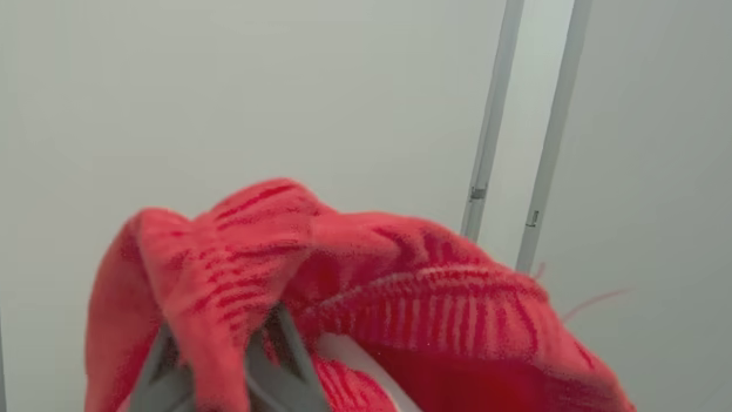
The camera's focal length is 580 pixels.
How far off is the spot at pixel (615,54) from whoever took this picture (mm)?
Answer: about 1036 millimeters
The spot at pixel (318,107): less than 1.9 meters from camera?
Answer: yes
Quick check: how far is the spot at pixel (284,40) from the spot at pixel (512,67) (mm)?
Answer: about 544 millimeters
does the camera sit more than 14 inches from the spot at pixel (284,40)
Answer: yes
